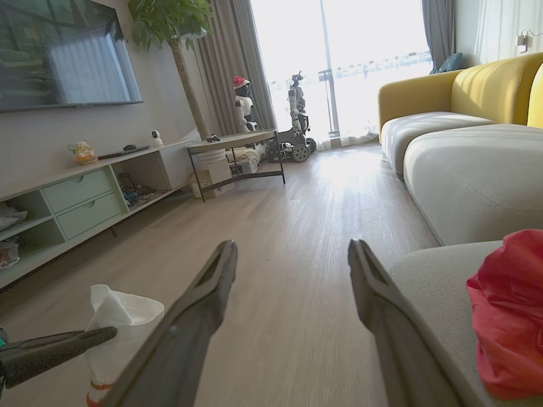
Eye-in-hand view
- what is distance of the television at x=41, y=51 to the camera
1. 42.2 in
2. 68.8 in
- 2
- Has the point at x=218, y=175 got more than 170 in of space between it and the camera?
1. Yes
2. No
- 2
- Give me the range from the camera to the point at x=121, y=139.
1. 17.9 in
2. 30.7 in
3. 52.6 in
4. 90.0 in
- 4
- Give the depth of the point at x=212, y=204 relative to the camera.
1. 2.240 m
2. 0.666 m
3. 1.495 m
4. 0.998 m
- 1
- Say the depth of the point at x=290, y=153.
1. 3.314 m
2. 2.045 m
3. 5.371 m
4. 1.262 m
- 1
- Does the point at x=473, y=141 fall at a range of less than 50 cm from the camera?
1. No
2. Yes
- 1
